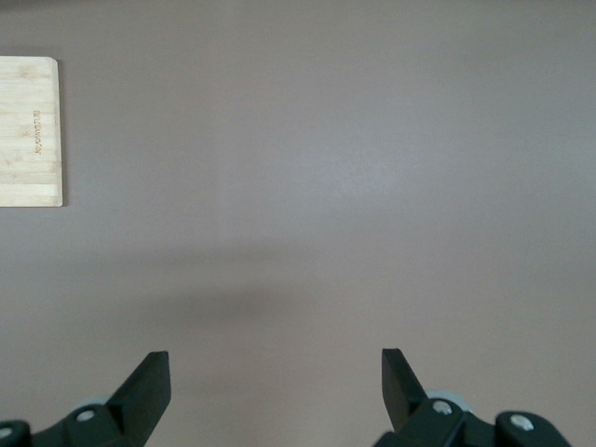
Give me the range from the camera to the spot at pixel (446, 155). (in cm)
approximately 60.6 cm
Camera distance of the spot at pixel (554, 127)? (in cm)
approximately 60.5 cm
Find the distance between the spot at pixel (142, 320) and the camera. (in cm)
approximately 61.4 cm
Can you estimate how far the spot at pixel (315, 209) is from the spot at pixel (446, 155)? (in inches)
approximately 9.4 in
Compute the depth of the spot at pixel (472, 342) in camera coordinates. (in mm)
approximately 623 mm
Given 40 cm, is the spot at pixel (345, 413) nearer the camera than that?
no
